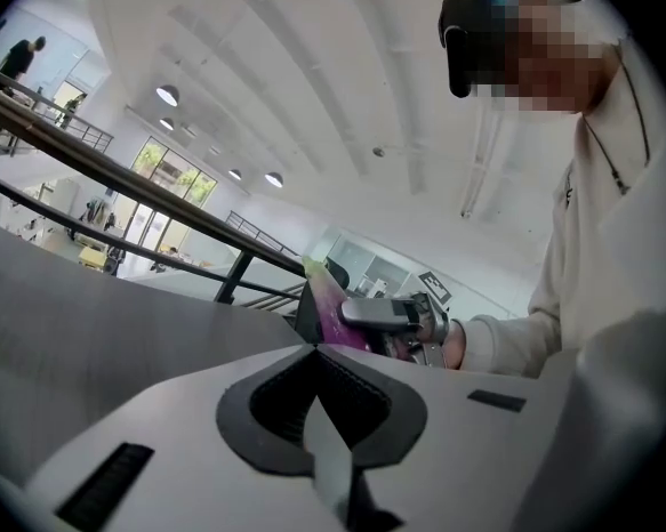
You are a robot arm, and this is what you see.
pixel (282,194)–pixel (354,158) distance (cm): 289
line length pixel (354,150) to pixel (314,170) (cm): 166
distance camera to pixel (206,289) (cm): 186
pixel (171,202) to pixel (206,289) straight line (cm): 190
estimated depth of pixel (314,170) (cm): 462
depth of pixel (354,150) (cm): 334
